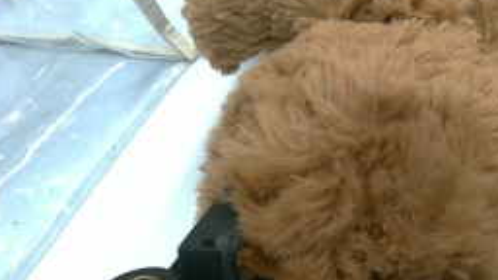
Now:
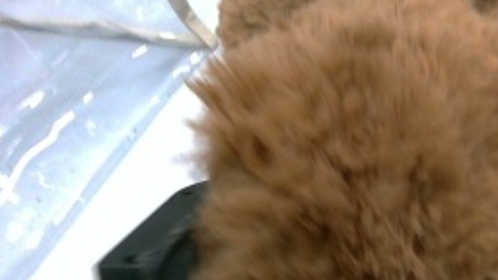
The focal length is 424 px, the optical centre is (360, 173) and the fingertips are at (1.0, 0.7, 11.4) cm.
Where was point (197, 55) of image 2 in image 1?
[177, 67]
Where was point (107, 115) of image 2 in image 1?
[87, 132]
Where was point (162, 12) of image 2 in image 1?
[138, 26]
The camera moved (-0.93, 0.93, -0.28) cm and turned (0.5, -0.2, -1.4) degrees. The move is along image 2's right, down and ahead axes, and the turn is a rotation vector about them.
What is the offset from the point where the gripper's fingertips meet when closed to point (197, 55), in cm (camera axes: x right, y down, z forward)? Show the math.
In image 1: (177, 67)
Lens distortion: small
Corrected for the turn = (177, 67) rotated by (-0.5, 0.2, 1.4) degrees = (182, 67)
Shift in x = 182 - 197 = -15 px
Pixels from centre = 182 - 360 = -178 px
Depth = (focal length * move right - pixels from centre * move ahead) / shift = (424 * (-0.93) - (-178) * (-0.28)) / (-15) = (-394.32 - 49.84) / (-15) = -444.16 / (-15) = 29.6 cm
Right of the camera = (x - centre x) * depth / focal length = (197 - 360) * 29.6 / 424 = -11.4 cm
Down from the camera = (y - centre y) * depth / focal length = (55 - 173) * 29.6 / 424 = -8.2 cm
Offset = (right, down, depth) - fingertips = (-11.4, -8.2, 29.6) - (1.0, 0.7, 11.4) = (-12.4, -8.9, 18.2) cm
Is that point where the fingertips would close? no
